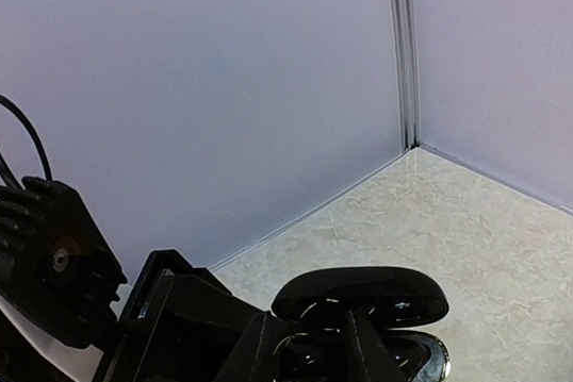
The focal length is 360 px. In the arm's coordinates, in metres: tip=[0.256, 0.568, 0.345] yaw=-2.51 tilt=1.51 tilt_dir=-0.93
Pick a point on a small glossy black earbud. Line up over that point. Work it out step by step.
Small glossy black earbud: pixel (310, 363)
Where the gripper would land: (315, 346)
Offset right in the picture ~ -0.002 m
Offset up in the picture ~ -0.006 m
Picture right, in the arm's axes = (cos(yaw), sin(yaw)) = (cos(-2.51), sin(-2.51)) = (-0.807, -0.590)
Picture up, in the arm's axes = (-sin(yaw), cos(yaw)) = (0.590, -0.807)
Move = offset right * picture right + offset up * picture up = -0.002 * (-0.807, -0.590) + (-0.006) * (0.590, -0.807) = (-0.002, 0.006) m
New position = tip + move = (0.256, 0.568) + (-0.002, 0.006) = (0.254, 0.574) m
Distance to move = sqrt((-0.002)**2 + 0.006**2) = 0.006 m
Lined up before moving (within 0.02 m)? 0.006 < 0.02, so yes
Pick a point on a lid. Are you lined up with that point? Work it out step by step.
Lid: pixel (361, 292)
Where the gripper would land: (315, 346)
Offset right in the picture ~ 0.016 m
Offset up in the picture ~ 0.008 m
Picture right, in the arm's axes = (cos(yaw), sin(yaw)) = (cos(-2.51), sin(-2.51)) = (-0.807, -0.590)
Picture up, in the arm's axes = (-sin(yaw), cos(yaw)) = (0.590, -0.807)
Move = offset right * picture right + offset up * picture up = 0.016 * (-0.807, -0.590) + 0.008 * (0.590, -0.807) = (-0.008, -0.016) m
New position = tip + move = (0.256, 0.568) + (-0.008, -0.016) = (0.248, 0.552) m
Distance to move = sqrt((-0.008)**2 + (-0.016)**2) = 0.018 m
Lined up (within 0.02 m)? 0.018 < 0.02, so yes
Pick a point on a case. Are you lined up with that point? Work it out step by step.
Case: pixel (420, 366)
Where the gripper would land: (315, 346)
Offset right in the picture ~ 0.030 m
Offset up in the picture ~ -0.013 m
Picture right, in the arm's axes = (cos(yaw), sin(yaw)) = (cos(-2.51), sin(-2.51)) = (-0.807, -0.590)
Picture up, in the arm's axes = (-sin(yaw), cos(yaw)) = (0.590, -0.807)
Move = offset right * picture right + offset up * picture up = 0.030 * (-0.807, -0.590) + (-0.013) * (0.590, -0.807) = (-0.032, -0.007) m
New position = tip + move = (0.256, 0.568) + (-0.032, -0.007) = (0.224, 0.561) m
Distance to move = sqrt((-0.032)**2 + (-0.007)**2) = 0.033 m
Lined up (within 0.02 m)? 0.033 >= 0.02, so no
